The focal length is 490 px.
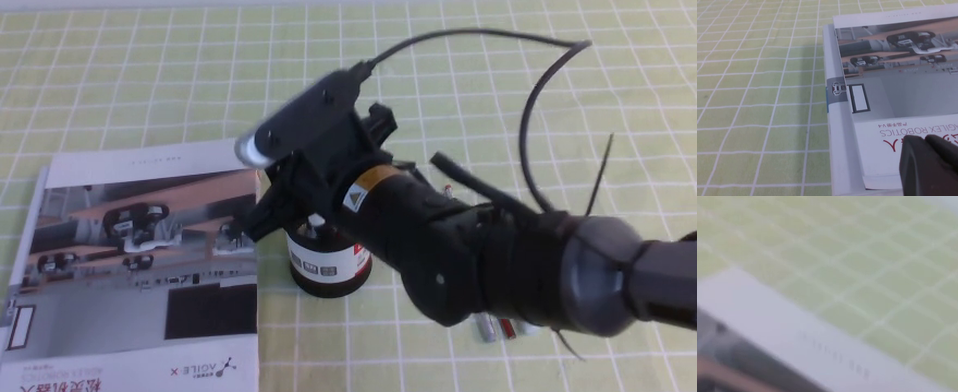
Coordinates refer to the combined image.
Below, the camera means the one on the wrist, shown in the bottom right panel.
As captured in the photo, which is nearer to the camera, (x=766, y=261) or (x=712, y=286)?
(x=712, y=286)

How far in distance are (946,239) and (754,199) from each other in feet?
0.738

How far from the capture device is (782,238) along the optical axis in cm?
52.7

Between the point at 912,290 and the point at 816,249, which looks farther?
the point at 816,249

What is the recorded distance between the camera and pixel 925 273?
50.2 cm

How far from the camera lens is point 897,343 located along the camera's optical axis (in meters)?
0.408

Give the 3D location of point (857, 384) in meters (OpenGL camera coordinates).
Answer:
(0.017, -0.051, -0.275)

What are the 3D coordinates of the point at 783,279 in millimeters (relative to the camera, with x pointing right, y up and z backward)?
(-41, 13, -467)

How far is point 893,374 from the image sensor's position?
0.928 ft

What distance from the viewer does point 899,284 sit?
48.0cm

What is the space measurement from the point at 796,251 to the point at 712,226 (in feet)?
0.304

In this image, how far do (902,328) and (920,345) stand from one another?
2.5cm

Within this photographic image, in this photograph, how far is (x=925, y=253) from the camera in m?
0.533

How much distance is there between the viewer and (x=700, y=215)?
0.543 meters

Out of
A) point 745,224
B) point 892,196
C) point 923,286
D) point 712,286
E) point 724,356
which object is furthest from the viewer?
point 892,196

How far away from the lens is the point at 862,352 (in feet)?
0.974

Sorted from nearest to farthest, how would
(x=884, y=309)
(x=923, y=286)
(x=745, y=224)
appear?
(x=884, y=309) < (x=923, y=286) < (x=745, y=224)

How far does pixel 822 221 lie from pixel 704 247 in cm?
13.7

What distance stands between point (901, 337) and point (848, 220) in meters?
0.206

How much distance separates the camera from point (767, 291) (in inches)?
13.36

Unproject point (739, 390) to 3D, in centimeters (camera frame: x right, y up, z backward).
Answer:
(-4.7, -5.2, -26.5)

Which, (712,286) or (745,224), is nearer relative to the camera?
(712,286)
